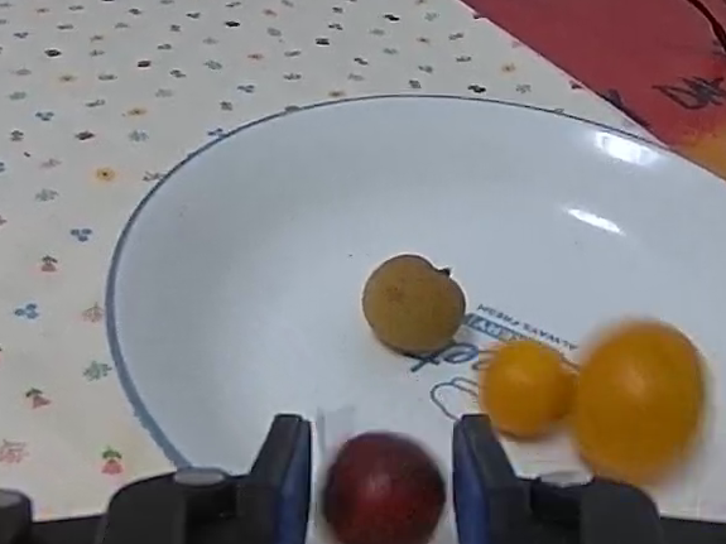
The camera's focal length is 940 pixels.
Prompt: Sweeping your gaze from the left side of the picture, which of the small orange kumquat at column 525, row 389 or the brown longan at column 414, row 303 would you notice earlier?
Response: the brown longan

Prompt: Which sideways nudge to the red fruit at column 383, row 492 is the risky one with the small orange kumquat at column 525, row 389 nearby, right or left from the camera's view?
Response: right

